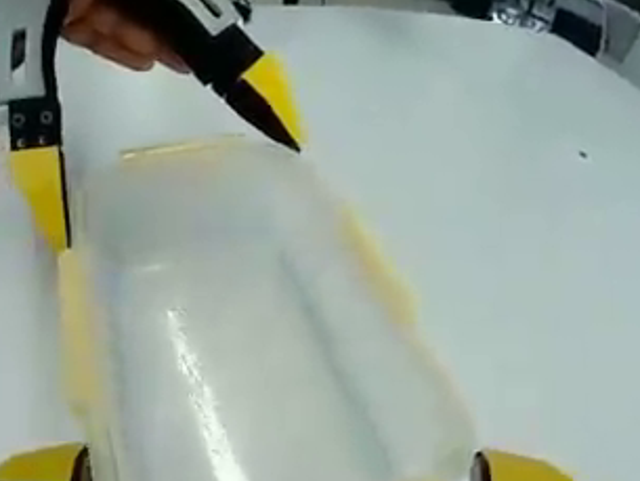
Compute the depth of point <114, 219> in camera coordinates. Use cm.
19.2 centimeters

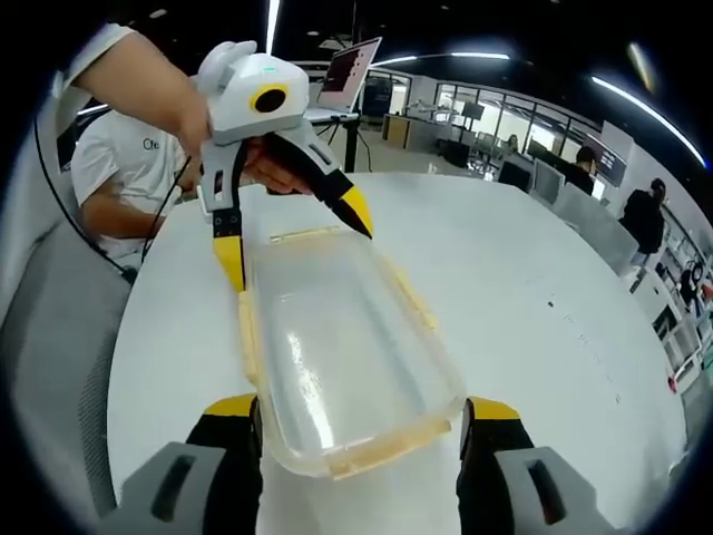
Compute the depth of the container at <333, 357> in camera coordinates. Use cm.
16.8 centimeters

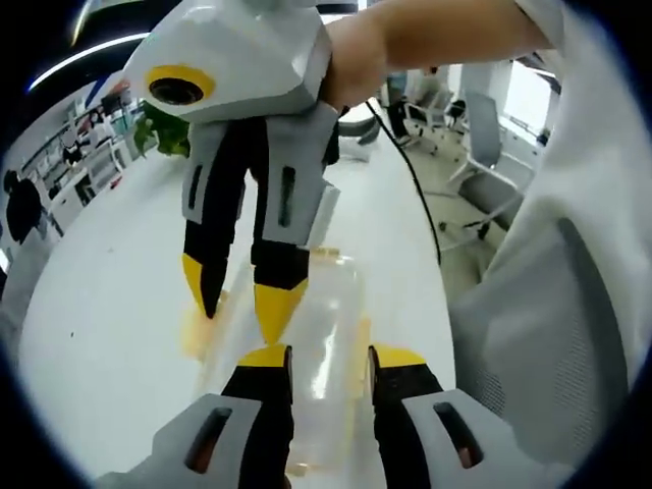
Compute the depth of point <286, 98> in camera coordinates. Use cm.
6.4 centimeters

